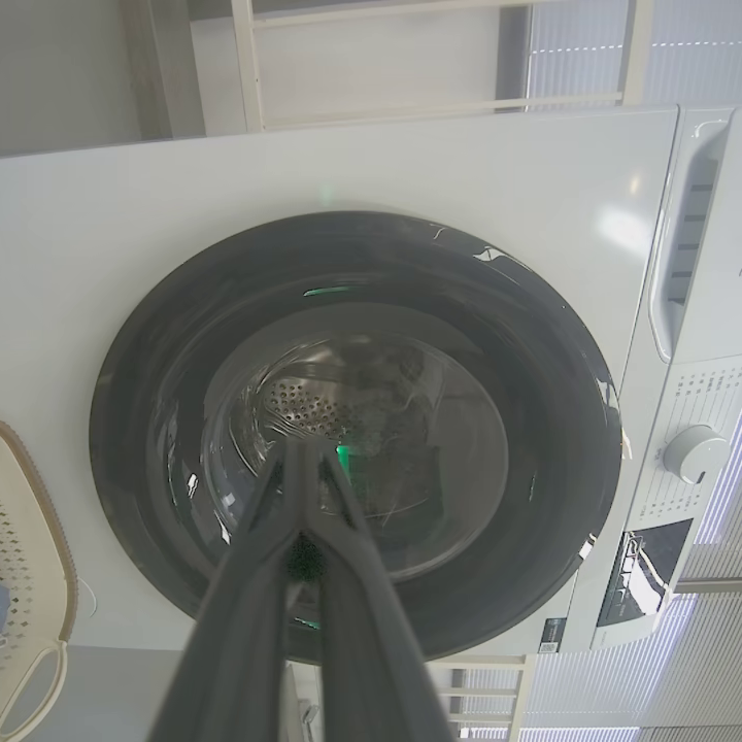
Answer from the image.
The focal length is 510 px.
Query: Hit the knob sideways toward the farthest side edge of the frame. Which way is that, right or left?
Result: left
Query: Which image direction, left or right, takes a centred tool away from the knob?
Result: left
